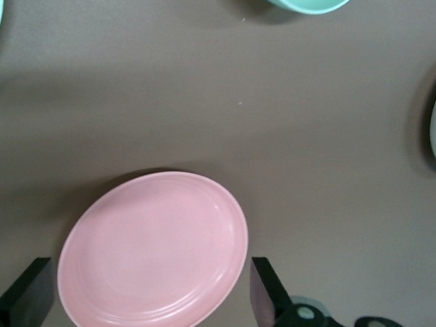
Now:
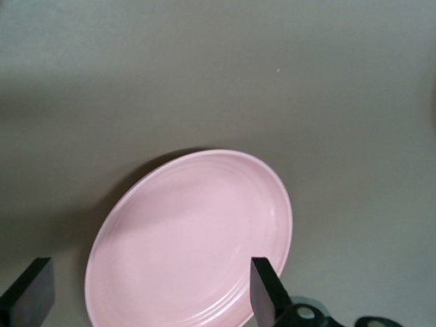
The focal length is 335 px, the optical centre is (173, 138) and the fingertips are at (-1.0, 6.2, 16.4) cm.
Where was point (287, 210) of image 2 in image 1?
[243, 227]
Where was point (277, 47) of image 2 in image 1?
[239, 84]
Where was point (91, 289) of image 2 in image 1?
[64, 275]
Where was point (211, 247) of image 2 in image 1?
[174, 251]
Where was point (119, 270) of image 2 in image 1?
[91, 261]
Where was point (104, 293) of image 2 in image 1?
[76, 280]
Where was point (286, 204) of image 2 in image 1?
[243, 222]
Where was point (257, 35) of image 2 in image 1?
[220, 74]
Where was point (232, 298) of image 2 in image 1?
[194, 297]
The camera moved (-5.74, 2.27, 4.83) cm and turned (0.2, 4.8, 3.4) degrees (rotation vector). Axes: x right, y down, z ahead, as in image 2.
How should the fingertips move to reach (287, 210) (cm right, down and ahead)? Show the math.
In image 1: (243, 227)
Lens distortion: small
Corrected for the turn = (243, 227) rotated by (-0.2, -4.8, -3.4) degrees = (219, 224)
Parallax in x = 219 - 287 = -68 px
Pixels from centre = 219 - 173 = 46 px
Depth = (focal length * move right - pixels from centre * move ahead) / parallax = (335 * (-5.74) - 46 * 4.83) / (-68) = (-1922.9 - 222.18) / (-68) = -2145.08 / (-68) = 31.5 cm
Right of the camera = (x - centre x) * depth / focal length = (287 - 173) * 31.5 / 335 = 10.7 cm
Down from the camera = (y - centre y) * depth / focal length = (210 - 138) * 31.5 / 335 = 6.8 cm
Offset = (right, down, depth) - fingertips = (10.7, 6.8, 31.5) - (-1.0, 6.2, 16.4) = (11.7, 0.6, 15.1) cm
Between the fingers? no
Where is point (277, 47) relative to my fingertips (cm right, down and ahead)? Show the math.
In image 1: (239, 84)
Lens distortion: small
Corrected for the turn = (239, 84) rotated by (-0.2, -4.8, -3.4) degrees = (207, 83)
Parallax in x = 207 - 277 = -70 px
Pixels from centre = 207 - 173 = 34 px
Depth = (focal length * move right - pixels from centre * move ahead) / parallax = (335 * (-5.74) - 34 * 4.83) / (-70) = (-1922.9 - 164.22) / (-70) = -2087.12 / (-70) = 29.8 cm
Right of the camera = (x - centre x) * depth / focal length = (277 - 173) * 29.8 / 335 = 9.3 cm
Down from the camera = (y - centre y) * depth / focal length = (47 - 138) * 29.8 / 335 = -8.1 cm
Offset = (right, down, depth) - fingertips = (9.3, -8.1, 29.8) - (-1.0, 6.2, 16.4) = (10.3, -14.3, 13.4) cm
Between the fingers? no
